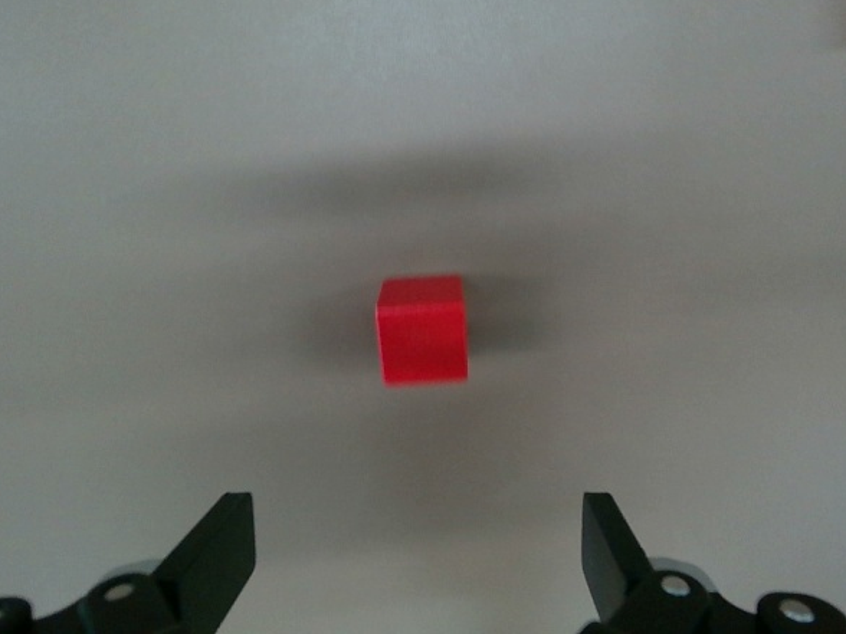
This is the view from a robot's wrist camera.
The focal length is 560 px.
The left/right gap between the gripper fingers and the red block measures 0.9 cm to the left.
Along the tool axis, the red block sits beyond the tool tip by 14.0 cm.
